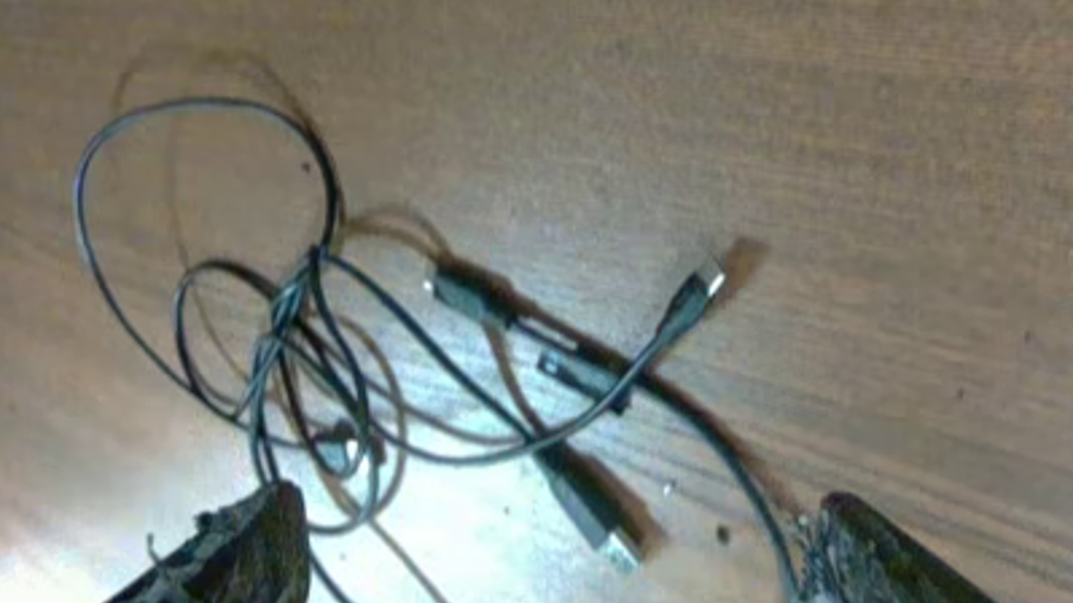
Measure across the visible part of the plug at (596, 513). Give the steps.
True span ≈ 4.5 cm
Opposite edges: (552, 449), (633, 566)
Apparent span = √((633 - 552)² + (566 - 449)²) = 142 px
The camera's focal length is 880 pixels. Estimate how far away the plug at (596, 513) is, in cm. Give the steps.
Depth = focal length · true span / apparent span = 880 · 4.5 / 142 = 27.9 cm
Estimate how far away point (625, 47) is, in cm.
24.8
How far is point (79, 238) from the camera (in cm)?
45.9
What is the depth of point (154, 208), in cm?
41.0
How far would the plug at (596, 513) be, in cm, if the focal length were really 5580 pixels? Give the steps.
Depth = focal length · true span / apparent span = 5580 · 4.5 / 142 = 176.8 cm
